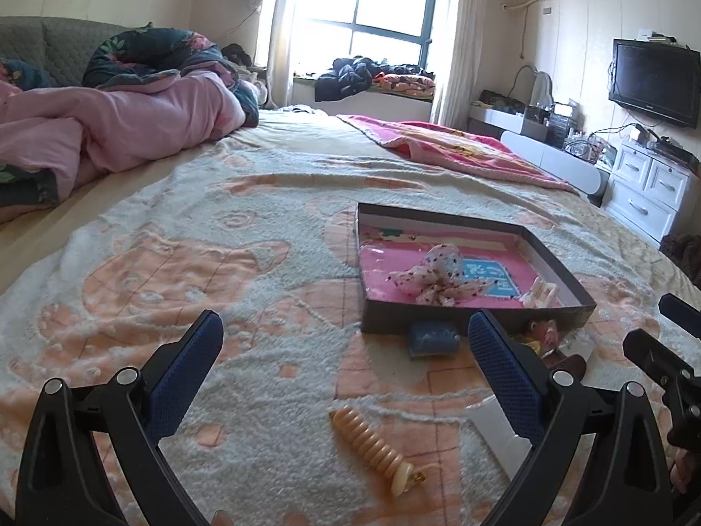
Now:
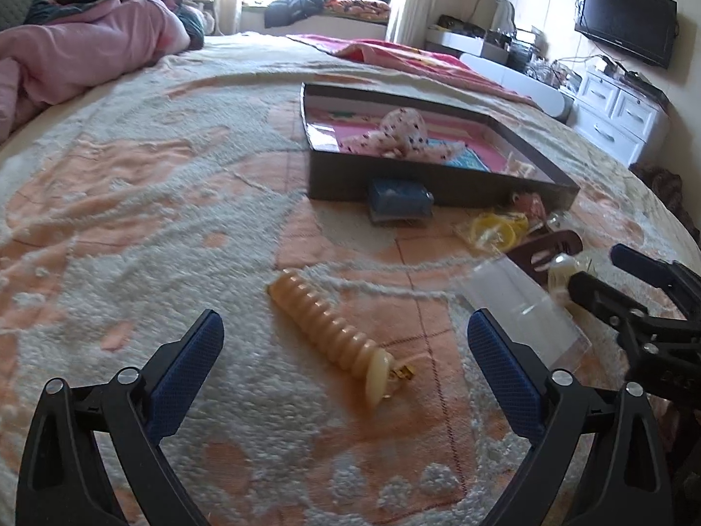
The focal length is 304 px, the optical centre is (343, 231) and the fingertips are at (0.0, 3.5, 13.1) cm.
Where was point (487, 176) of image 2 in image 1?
[509, 313]
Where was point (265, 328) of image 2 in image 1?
[327, 442]
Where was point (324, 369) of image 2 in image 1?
[366, 471]
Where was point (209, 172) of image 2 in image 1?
[276, 296]
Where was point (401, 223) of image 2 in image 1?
[433, 358]
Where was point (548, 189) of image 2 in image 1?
[565, 312]
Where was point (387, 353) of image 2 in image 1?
[409, 463]
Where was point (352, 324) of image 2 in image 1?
[388, 443]
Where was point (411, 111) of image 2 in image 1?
[450, 245]
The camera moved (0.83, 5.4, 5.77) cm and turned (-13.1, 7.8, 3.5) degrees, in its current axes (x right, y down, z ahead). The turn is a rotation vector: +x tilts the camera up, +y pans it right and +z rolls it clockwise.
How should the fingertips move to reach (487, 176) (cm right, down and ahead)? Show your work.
Match in image 1: (509, 313)
Lens distortion: too large to triangulate
Depth ≈ 23.2 cm
Right of the camera ≈ 12.1 cm
Down from the camera ≈ -4.6 cm
Offset = (right, down, depth) − fingertips = (12.1, -4.6, 23.2) − (0.0, 3.5, 13.1) = (12.1, -8.1, 10.1) cm
Between the fingers? no
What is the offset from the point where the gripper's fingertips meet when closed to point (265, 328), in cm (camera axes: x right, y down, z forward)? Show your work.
Match in image 1: (327, 442)
Lens distortion: too large to triangulate
Depth ≈ 12.7 cm
Right of the camera ≈ -3.4 cm
Down from the camera ≈ 4.3 cm
Offset = (right, down, depth) − fingertips = (-3.4, 4.3, 12.7) − (0.0, 3.5, 13.1) = (-3.4, 0.8, -0.4) cm
Between the fingers? maybe
